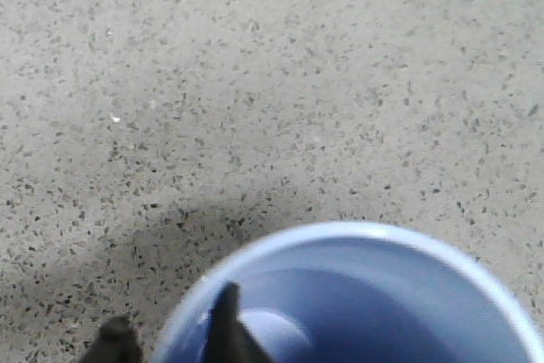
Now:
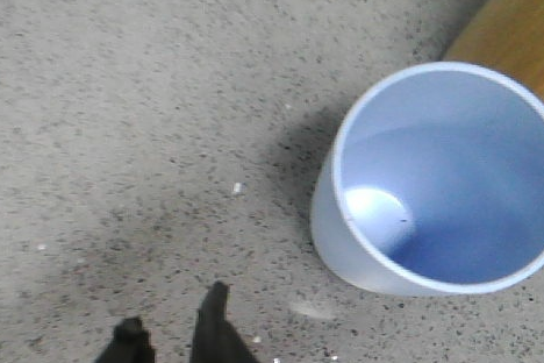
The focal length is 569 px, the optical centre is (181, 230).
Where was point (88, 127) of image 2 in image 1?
out of view
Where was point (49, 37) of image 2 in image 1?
out of view
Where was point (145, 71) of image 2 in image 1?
out of view
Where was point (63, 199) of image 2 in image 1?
[312, 55]
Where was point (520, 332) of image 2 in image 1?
out of view
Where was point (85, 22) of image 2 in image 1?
out of view
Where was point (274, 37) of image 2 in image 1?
out of view
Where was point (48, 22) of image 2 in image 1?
out of view
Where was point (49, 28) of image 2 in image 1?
out of view
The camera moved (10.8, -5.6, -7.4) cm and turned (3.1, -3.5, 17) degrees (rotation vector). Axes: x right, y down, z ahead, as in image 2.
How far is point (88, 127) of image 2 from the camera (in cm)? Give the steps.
Same point in image 1: out of view, so can't triangulate
Depth by eye ≈ 31.1 cm
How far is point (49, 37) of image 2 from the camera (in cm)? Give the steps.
Same point in image 1: out of view, so can't triangulate
Depth by eye ≈ 32.3 cm
